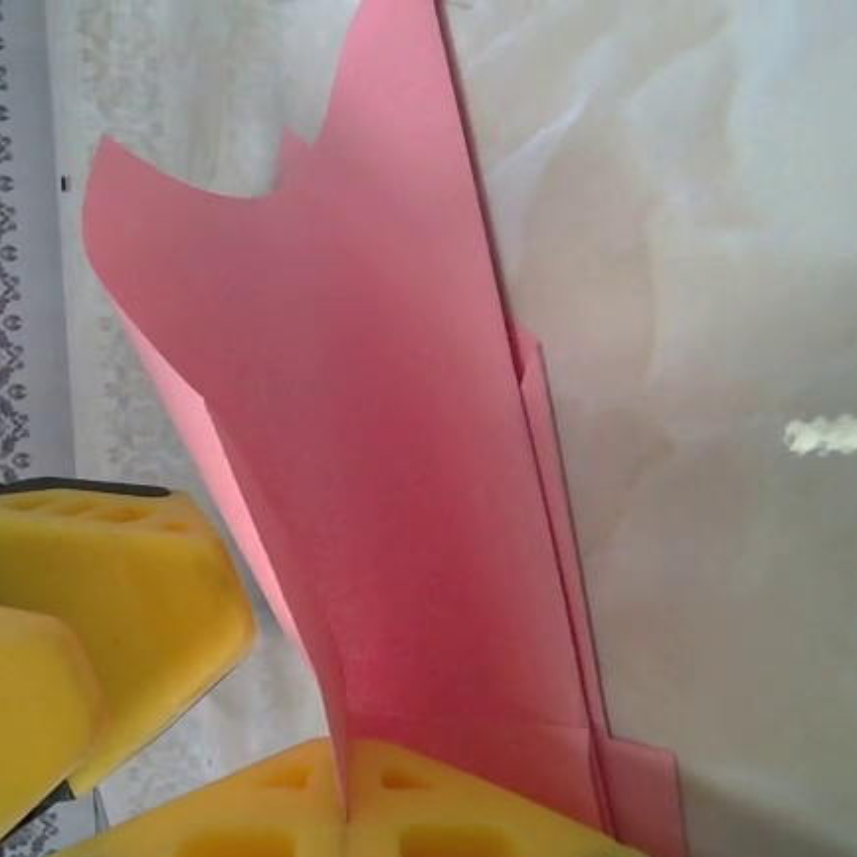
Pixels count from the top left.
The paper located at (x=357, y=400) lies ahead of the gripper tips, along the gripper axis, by 0.038 m.
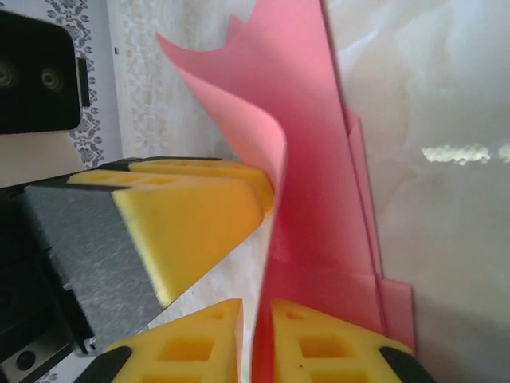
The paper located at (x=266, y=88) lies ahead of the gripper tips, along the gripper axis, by 0.051 m.
